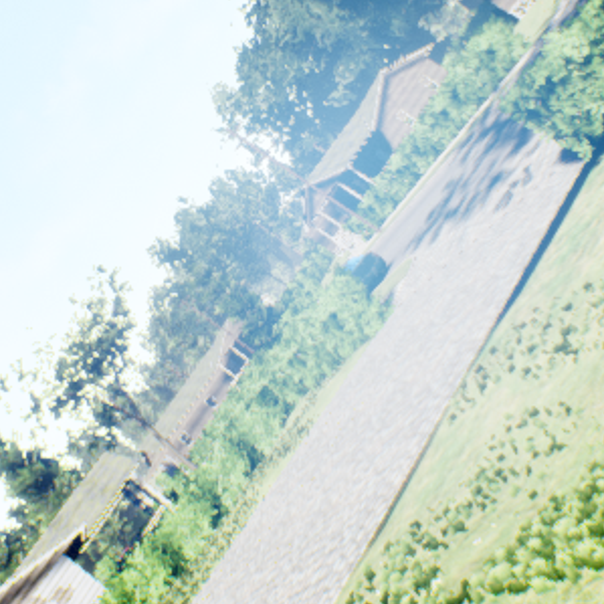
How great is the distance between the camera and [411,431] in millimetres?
9785

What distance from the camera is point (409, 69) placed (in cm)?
5466

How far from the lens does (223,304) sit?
64248mm

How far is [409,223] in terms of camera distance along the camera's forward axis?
31.2 m

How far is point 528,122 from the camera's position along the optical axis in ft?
37.5

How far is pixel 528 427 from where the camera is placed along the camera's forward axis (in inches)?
264

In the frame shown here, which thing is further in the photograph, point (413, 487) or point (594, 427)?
point (413, 487)

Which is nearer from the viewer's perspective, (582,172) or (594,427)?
(594,427)

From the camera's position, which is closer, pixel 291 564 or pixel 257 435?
pixel 291 564

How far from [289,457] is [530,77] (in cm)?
1204

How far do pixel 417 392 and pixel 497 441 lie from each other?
4.21m

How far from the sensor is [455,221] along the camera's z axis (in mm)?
19834

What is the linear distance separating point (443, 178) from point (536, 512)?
84.0 ft

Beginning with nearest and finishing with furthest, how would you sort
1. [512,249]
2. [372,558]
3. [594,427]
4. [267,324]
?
[594,427] < [372,558] < [512,249] < [267,324]

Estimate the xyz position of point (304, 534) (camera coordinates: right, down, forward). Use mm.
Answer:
(-15, 3557, 11344)

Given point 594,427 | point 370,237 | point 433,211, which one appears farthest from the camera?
point 370,237

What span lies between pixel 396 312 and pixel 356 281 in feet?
5.40

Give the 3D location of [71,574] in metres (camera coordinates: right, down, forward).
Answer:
(-8.96, 10.11, 26.86)

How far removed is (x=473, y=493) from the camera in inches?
256

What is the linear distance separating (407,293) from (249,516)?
7.64m

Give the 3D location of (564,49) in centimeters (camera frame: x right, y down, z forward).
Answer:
(410, -399, 982)

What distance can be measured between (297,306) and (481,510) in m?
54.4

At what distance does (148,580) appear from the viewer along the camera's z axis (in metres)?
25.9
